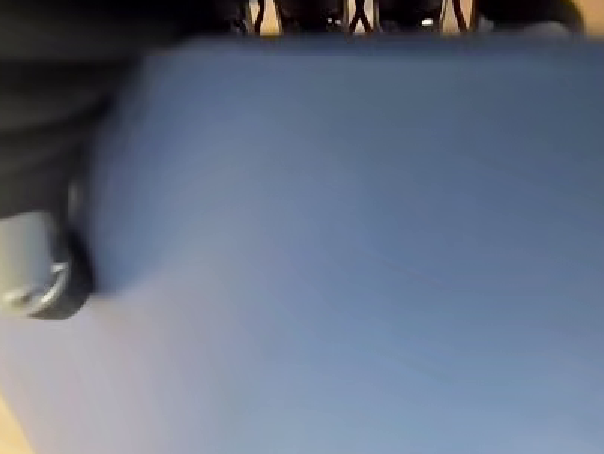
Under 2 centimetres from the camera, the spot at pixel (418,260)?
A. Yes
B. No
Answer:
B.
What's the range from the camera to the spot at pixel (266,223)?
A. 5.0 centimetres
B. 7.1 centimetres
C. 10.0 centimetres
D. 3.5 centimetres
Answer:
B.
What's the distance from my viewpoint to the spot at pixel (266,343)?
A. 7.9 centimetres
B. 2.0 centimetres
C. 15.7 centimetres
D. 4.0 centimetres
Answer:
A.
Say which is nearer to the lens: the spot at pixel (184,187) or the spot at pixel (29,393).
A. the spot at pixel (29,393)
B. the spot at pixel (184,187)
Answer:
B.
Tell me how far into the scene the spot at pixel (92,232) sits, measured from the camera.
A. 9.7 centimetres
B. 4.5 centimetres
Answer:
A.
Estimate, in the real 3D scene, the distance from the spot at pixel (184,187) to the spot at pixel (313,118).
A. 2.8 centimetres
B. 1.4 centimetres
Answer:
A.
